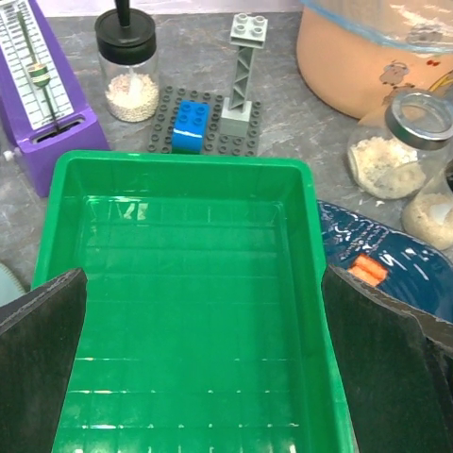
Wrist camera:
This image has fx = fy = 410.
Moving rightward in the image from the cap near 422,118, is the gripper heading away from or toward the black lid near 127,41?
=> away from
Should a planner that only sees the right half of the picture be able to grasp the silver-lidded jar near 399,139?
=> yes
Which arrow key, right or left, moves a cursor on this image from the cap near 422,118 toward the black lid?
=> left
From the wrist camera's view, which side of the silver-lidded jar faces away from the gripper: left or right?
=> right
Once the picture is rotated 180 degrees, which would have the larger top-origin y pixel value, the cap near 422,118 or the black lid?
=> the black lid
